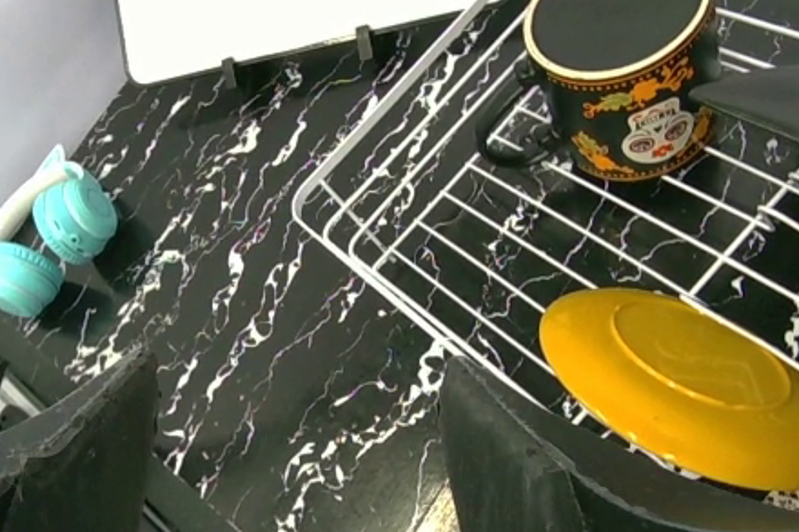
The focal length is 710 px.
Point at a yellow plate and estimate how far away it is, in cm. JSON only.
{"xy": [674, 380], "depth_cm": 33.1}
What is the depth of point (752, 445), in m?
0.310
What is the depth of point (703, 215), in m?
0.469
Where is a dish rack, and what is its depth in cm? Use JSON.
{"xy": [467, 244], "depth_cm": 54.3}
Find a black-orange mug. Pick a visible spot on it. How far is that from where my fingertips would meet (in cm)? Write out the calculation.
Where the fingertips would meet: at (291, 373), depth ≈ 14.9 cm
Black-orange mug: at (621, 40), depth ≈ 39.8 cm
Ahead = object depth - fingertip depth = 39.8 - 14.9 = 24.9 cm
Right of the fingertips ≈ 18.4 cm
Down from the fingertips ≈ -15.4 cm
Straight-line distance = sqrt(ahead^2 + right^2 + down^2) = sqrt(24.9^2 + 18.4^2 + (-15.4)^2) = 34.6 cm
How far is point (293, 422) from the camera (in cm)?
54.6
